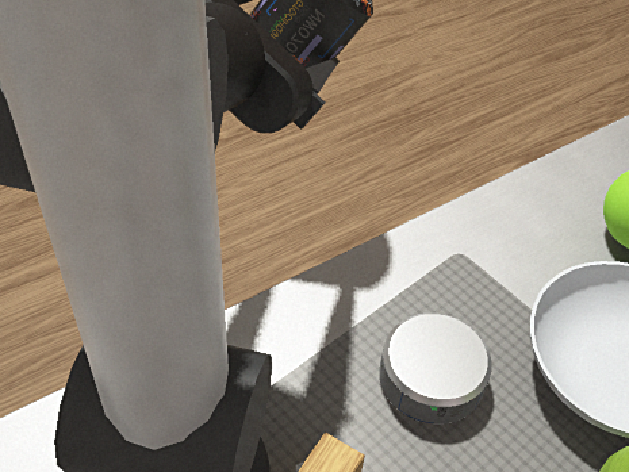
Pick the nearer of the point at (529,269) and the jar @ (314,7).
jar @ (314,7)
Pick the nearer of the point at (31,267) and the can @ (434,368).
can @ (434,368)
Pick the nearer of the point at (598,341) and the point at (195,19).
point at (195,19)
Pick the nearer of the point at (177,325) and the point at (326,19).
point at (177,325)
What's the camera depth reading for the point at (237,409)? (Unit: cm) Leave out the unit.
49.6
